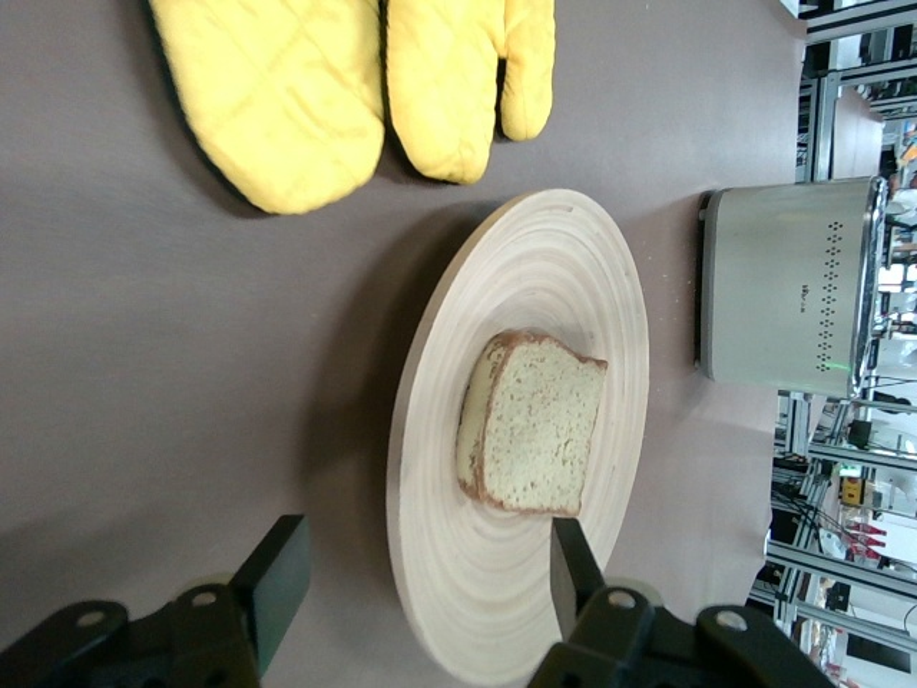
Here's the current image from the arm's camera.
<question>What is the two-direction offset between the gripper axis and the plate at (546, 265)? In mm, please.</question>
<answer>It's 63 millimetres right and 99 millimetres up.</answer>
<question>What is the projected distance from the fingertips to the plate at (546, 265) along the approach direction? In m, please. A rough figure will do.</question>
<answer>Around 0.20 metres forward.</answer>
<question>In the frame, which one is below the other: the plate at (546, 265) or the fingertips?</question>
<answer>The fingertips appear below the plate at (546, 265) in the frame.</answer>
